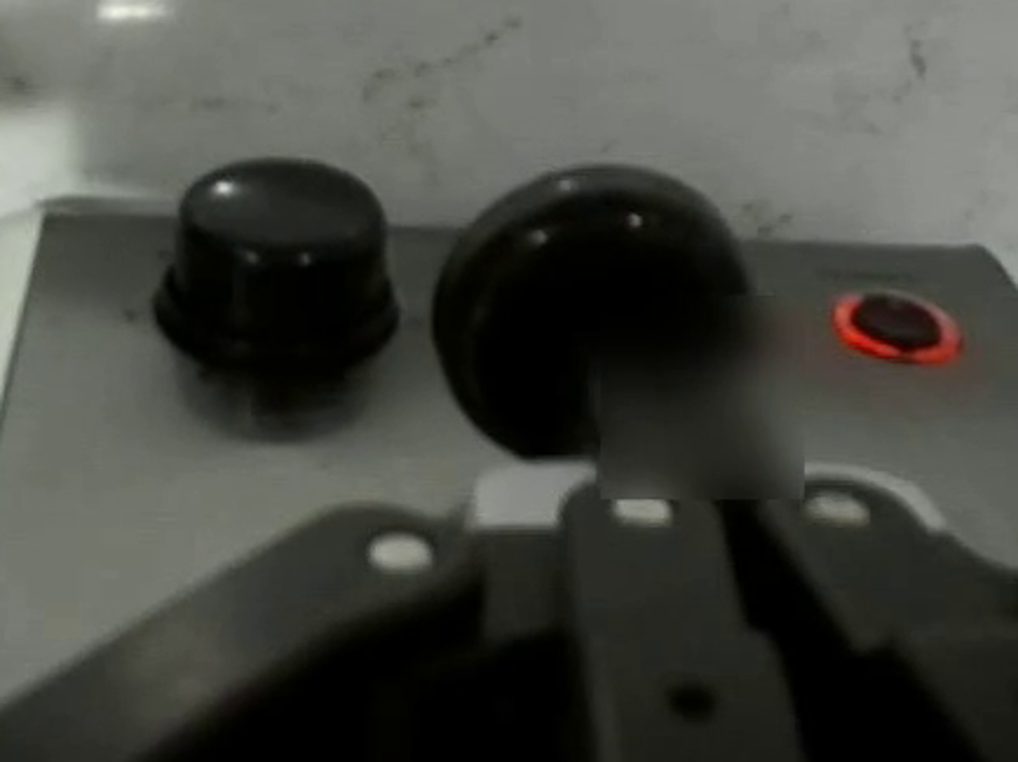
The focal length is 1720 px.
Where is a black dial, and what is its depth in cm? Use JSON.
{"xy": [280, 270], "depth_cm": 19.6}
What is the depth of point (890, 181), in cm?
26.2
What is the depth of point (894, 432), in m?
0.199
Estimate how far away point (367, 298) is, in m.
0.203
